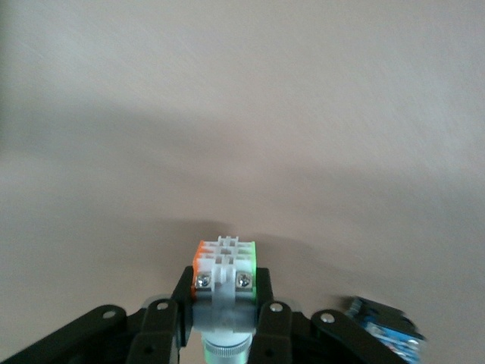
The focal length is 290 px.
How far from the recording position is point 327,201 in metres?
0.184

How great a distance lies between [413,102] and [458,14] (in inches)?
1.92

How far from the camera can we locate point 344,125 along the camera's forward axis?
0.569 ft

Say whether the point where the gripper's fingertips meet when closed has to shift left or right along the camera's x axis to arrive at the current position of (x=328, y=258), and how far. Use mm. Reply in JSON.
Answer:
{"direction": "right", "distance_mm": 65}

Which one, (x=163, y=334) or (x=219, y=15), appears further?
(x=219, y=15)

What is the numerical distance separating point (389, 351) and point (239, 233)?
113mm

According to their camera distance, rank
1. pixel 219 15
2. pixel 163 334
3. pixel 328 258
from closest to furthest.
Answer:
pixel 163 334
pixel 219 15
pixel 328 258

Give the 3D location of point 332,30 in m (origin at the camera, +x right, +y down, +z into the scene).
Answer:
(0.049, -0.087, 0.163)

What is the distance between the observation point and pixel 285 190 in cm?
18.4

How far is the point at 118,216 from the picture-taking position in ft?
0.644

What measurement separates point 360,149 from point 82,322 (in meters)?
0.162

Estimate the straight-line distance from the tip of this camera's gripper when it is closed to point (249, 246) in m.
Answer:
0.034

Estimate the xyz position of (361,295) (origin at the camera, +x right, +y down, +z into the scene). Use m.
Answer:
(0.078, 0.074, 0.195)

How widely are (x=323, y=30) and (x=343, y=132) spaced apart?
58 millimetres

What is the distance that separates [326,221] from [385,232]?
0.125 feet

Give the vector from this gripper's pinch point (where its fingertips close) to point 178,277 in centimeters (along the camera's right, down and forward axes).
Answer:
(-3.6, 0.2, 3.8)

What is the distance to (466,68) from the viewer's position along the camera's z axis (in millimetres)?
163

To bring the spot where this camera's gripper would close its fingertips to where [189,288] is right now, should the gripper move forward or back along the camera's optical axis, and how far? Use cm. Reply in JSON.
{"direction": "back", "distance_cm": 2.8}

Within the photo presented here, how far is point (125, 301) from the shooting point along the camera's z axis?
0.209m

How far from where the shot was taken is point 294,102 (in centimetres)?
17.3

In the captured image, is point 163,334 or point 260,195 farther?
point 260,195

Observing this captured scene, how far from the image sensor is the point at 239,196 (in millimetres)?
187

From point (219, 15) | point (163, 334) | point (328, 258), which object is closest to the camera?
point (163, 334)

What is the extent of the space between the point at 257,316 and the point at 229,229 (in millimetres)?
72

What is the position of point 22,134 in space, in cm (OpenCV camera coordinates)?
(-14.5, -3.3, 18.9)

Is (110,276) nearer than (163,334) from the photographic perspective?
No

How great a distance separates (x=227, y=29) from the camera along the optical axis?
0.548ft
